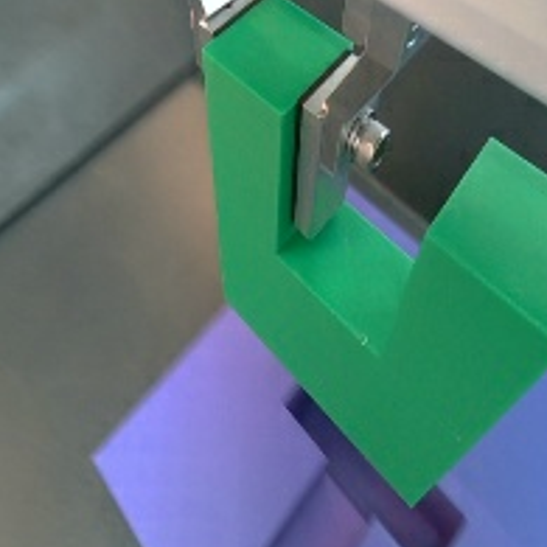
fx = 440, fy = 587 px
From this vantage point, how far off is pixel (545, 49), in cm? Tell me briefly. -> Pixel (545, 49) has a depth from the camera of 6.2 cm.
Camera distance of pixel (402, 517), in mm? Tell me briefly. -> The range from the camera to pixel (402, 517) is 280 mm.
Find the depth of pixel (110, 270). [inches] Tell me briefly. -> Along the camera's viewing axis, pixel (110, 270) is 14.8 in out.
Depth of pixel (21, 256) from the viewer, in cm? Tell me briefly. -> The range from the camera to pixel (21, 256) is 38.3 cm.
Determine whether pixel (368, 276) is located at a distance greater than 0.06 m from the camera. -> Yep.
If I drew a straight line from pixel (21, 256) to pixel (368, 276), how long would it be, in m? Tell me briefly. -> Going straight from pixel (21, 256) to pixel (368, 276) covers 0.353 m.
